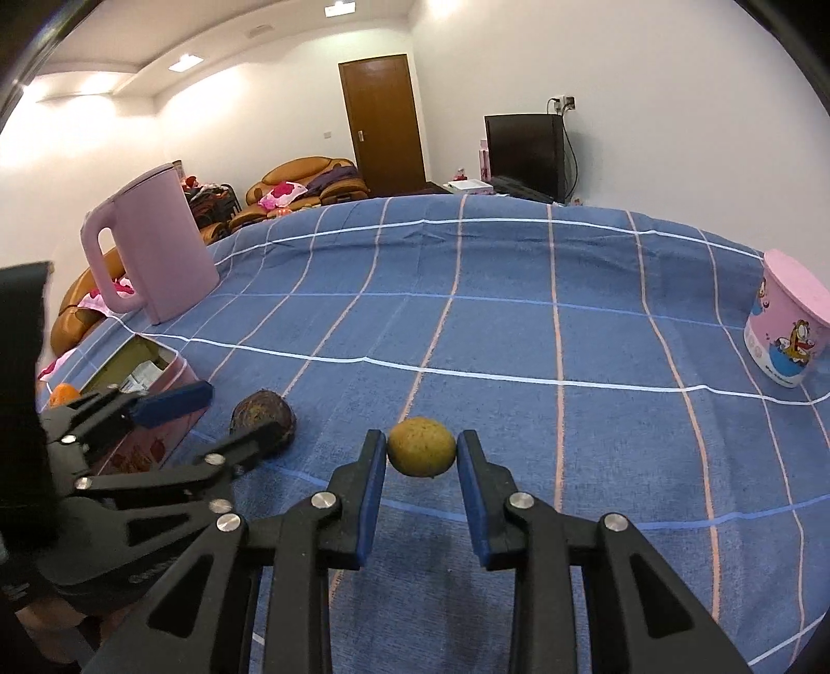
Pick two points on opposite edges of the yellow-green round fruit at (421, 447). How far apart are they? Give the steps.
True span ≈ 2.3 cm
Edge pixels: (421, 417), (421, 477)
Apparent span = 477 - 417 = 60 px
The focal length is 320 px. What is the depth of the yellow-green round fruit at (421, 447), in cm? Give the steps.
Distance = focal length × true span / apparent span = 320 × 2.3 / 60 = 12.3 cm
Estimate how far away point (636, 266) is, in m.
0.234
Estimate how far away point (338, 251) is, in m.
0.338
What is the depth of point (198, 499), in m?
0.089
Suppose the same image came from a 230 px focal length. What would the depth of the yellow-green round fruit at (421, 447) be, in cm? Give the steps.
Distance = focal length × true span / apparent span = 230 × 2.3 / 60 = 8.8 cm
